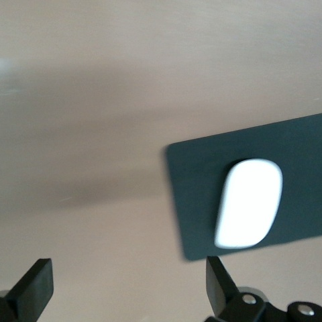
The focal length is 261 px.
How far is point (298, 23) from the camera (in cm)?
23.0
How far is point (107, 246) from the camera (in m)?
0.312
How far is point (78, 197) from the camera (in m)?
0.283
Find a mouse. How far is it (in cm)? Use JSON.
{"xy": [248, 203], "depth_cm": 27.7}
